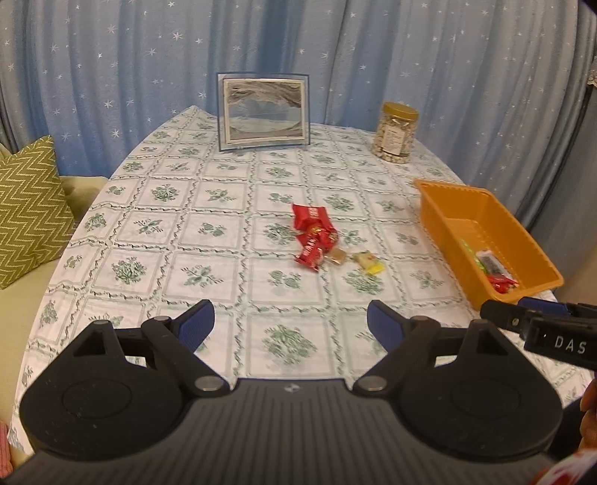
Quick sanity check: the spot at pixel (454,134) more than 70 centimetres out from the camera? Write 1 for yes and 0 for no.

1

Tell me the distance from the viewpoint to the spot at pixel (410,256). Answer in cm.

approximately 39.7 centimetres

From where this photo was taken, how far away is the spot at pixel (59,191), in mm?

approximately 666 millimetres

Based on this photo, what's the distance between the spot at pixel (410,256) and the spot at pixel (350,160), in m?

approximately 0.311 metres

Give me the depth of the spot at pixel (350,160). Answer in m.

approximately 0.624 metres

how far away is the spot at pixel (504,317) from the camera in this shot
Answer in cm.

approximately 15.5 centimetres

